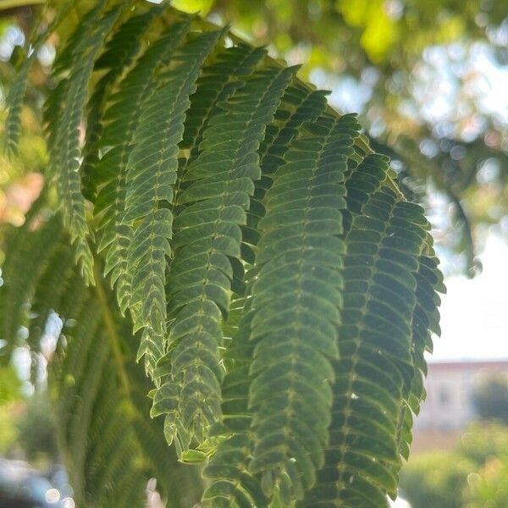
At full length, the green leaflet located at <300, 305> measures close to 9 cm.
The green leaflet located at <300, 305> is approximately 2 cm in width.
